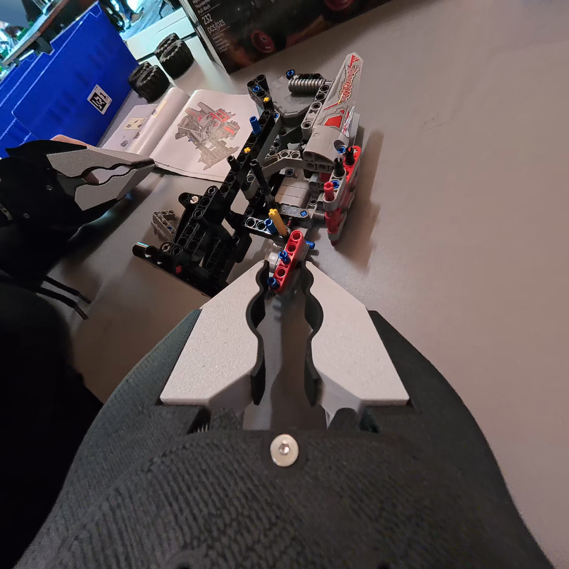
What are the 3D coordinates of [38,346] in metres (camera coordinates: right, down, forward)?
(-0.240, 0.061, 0.233)

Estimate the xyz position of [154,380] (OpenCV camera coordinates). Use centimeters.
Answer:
(-3.7, 2.7, 6.7)

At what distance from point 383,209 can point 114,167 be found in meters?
0.311

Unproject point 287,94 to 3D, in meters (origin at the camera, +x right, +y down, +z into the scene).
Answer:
(0.002, -0.139, 0.175)

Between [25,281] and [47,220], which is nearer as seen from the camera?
[47,220]

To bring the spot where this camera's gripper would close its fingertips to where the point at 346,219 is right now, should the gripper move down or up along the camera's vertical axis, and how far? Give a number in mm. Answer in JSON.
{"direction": "up", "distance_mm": 32}

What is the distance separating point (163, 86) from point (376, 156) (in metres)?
0.446

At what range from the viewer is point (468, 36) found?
0.186 metres

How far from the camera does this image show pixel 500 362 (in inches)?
4.35

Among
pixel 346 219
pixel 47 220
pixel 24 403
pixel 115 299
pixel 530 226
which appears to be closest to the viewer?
pixel 530 226

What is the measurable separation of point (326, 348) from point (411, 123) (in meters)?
0.193

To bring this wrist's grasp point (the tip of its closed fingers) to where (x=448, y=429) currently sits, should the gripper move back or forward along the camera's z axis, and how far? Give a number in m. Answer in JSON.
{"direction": "back", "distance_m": 0.096}

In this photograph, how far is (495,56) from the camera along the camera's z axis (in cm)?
17.0

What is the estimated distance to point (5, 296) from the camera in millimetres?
245

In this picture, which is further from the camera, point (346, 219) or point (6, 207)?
point (6, 207)

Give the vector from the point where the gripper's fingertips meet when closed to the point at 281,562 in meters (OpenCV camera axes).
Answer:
(-0.001, 0.057, -0.116)

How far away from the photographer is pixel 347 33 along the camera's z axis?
25.6 centimetres

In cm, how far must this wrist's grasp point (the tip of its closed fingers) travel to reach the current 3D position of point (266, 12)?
31.5

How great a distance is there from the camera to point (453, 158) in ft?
0.511

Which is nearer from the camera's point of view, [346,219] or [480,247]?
[480,247]

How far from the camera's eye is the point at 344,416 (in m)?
0.059

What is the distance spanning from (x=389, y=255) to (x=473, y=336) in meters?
0.061

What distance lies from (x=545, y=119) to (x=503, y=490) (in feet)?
0.656

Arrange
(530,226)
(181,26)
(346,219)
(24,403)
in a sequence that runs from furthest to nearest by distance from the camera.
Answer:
1. (181,26)
2. (24,403)
3. (346,219)
4. (530,226)

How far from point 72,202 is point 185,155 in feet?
0.470

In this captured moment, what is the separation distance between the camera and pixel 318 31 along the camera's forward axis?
277 mm

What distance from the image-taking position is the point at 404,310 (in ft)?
0.444
